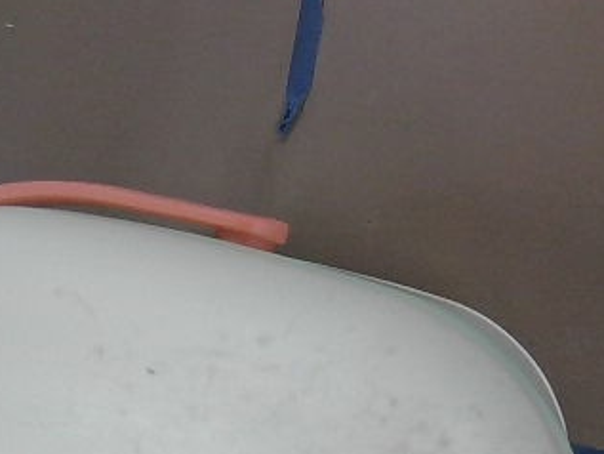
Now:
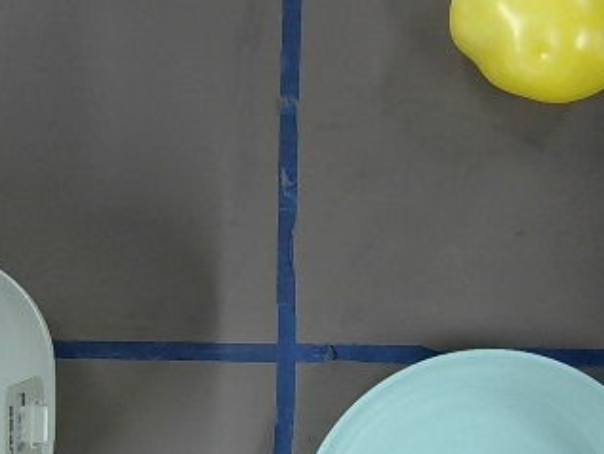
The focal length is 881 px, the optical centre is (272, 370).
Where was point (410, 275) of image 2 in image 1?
out of view
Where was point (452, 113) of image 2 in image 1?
out of view
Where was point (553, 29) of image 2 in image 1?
out of view
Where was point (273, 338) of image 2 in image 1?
out of view
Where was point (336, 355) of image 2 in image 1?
out of view
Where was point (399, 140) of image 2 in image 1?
out of view
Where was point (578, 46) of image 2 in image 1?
out of view
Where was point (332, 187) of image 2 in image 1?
out of view
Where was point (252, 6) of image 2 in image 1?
out of view
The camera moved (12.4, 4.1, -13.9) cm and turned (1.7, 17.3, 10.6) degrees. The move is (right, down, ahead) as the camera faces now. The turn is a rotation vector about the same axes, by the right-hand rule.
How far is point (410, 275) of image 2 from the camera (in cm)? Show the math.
Same point in image 1: out of view, so can't triangulate
Depth ≈ 47.3 cm
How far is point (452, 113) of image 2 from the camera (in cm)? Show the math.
Same point in image 1: out of view, so can't triangulate
Depth ≈ 46.5 cm
